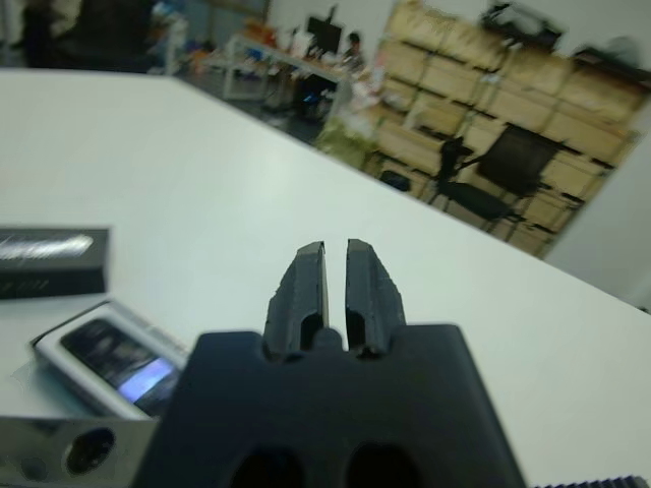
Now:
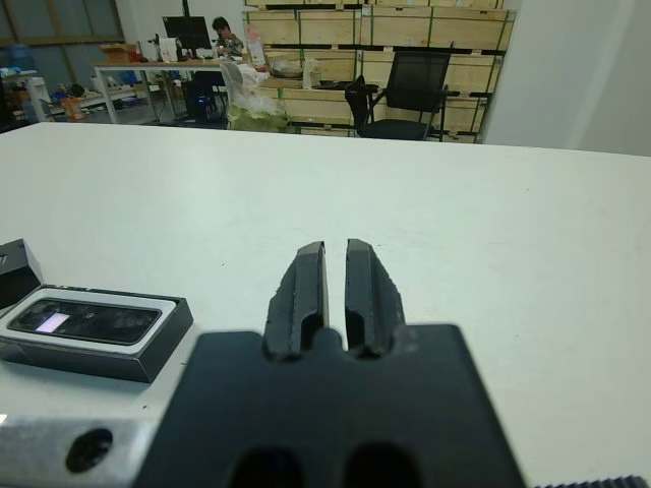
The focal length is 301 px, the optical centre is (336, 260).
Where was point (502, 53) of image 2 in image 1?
[611, 168]
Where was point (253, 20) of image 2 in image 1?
[385, 49]
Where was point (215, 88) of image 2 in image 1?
[323, 93]
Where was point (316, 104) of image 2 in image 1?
[409, 144]
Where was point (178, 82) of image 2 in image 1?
[294, 76]
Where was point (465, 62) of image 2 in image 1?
[570, 162]
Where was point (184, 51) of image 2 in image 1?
[312, 51]
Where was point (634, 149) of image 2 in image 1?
out of view
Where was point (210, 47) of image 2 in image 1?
[335, 56]
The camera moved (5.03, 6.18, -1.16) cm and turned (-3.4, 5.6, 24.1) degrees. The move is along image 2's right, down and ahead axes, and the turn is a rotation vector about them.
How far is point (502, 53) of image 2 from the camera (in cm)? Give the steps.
Same point in image 1: (611, 168)
Lens distortion: small
With the camera's turn undone = (611, 168) rotated by (3.4, -5.6, -24.1) degrees = (509, 61)
Disparity in y = 61 - 53 = 8 px, too small to triangulate
Depth by eye ≈ 218.0 cm
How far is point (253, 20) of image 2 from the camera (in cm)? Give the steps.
Same point in image 1: (385, 49)
Lens distortion: small
With the camera's turn undone = (385, 49) rotated by (3.4, -5.6, -24.1) degrees = (259, 25)
Disparity in x = 259 - 253 = 6 px, too small to triangulate
Depth by eye ≈ 259.8 cm
